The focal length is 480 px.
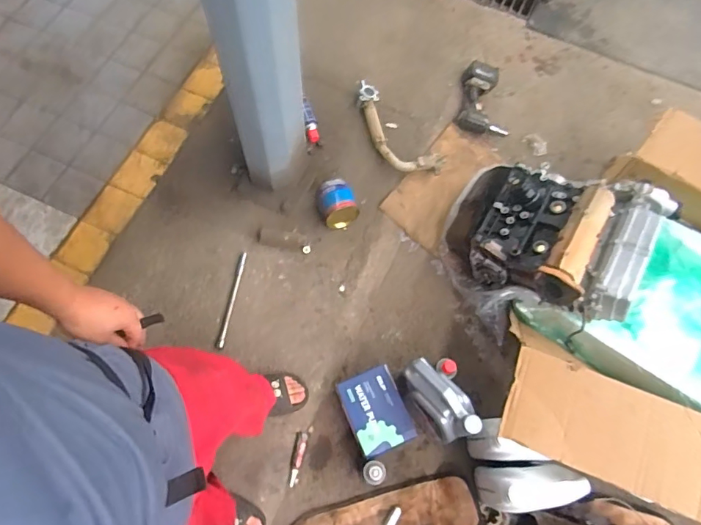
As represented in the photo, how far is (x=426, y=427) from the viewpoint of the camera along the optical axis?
1457 mm

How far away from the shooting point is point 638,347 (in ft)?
4.697

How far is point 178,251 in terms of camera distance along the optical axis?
63.77 inches

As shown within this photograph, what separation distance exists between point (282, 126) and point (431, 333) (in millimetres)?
783

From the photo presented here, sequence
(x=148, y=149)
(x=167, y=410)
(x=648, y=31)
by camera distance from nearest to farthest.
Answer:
(x=167, y=410)
(x=148, y=149)
(x=648, y=31)

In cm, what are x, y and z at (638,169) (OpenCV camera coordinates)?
(83.9, -27.0, 140.9)

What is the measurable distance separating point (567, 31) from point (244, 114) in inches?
55.70

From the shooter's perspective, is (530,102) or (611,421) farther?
(530,102)

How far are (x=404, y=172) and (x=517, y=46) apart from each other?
768 millimetres

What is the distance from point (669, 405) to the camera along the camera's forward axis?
3.944 feet

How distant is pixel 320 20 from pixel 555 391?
1643mm

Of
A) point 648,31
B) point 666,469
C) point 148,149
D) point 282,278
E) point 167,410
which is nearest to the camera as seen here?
point 167,410

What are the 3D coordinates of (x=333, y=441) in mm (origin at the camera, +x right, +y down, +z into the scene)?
(-50, 524, 1419)

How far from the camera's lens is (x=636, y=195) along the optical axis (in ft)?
4.325

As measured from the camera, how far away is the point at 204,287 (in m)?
1.541

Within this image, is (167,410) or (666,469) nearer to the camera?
(167,410)

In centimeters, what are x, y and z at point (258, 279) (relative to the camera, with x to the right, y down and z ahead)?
(-29.1, 5.4, 152.5)

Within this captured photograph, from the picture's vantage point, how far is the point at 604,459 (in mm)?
1135

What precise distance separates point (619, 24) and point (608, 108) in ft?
1.335

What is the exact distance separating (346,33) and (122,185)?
1056 millimetres

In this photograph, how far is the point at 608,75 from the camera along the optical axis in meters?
1.886

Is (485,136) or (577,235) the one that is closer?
(577,235)

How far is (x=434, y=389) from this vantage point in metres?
1.241
